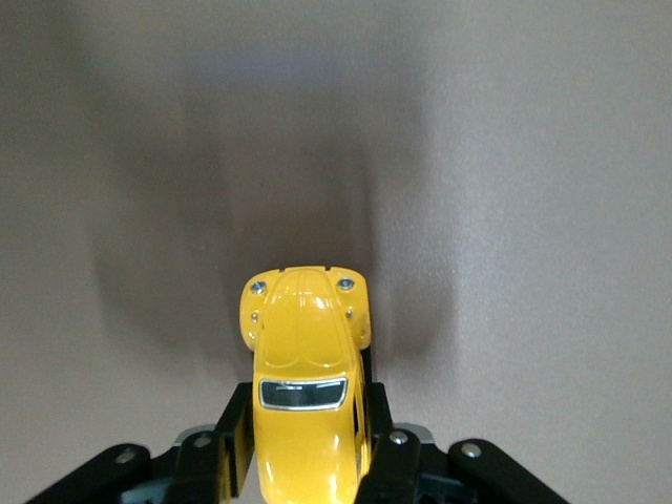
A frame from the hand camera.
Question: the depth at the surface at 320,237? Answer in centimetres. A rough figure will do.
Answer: 15

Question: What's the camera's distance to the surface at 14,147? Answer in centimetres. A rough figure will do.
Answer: 15

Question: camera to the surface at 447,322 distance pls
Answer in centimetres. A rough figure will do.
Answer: 16

